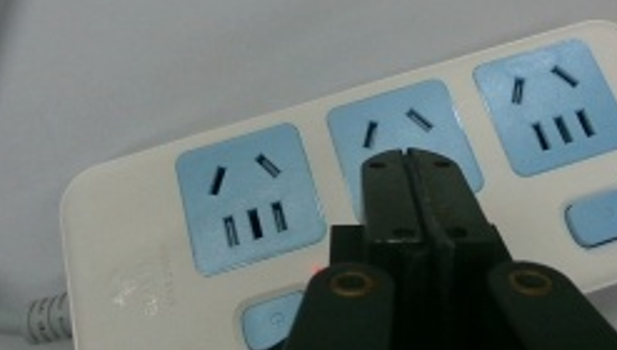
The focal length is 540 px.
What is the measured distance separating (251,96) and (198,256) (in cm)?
6.7

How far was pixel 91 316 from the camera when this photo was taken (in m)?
0.141

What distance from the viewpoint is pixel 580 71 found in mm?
143

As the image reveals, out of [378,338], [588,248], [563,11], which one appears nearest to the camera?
[378,338]

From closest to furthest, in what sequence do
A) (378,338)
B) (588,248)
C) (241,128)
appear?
(378,338) → (588,248) → (241,128)

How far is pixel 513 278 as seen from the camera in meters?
0.070

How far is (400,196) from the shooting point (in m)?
0.088

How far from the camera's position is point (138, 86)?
0.194 meters

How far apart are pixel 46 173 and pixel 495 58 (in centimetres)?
14.8

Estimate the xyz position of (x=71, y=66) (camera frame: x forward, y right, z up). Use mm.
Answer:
(200, -84, 39)

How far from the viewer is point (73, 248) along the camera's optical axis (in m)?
0.147

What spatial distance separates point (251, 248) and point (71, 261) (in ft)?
0.154

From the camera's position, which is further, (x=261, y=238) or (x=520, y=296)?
(x=261, y=238)

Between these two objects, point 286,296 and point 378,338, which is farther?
point 286,296

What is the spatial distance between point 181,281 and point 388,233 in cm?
7.8

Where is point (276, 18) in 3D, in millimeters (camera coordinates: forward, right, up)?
(196, -11, 56)

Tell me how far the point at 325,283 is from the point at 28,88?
0.554 feet

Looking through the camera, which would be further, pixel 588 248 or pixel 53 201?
pixel 53 201

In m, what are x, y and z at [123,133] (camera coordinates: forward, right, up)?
(0.189, -0.062, 0.014)

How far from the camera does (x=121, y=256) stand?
0.474 ft

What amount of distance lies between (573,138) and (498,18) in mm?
66

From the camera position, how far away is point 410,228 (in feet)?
0.259

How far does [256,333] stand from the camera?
13.4 centimetres
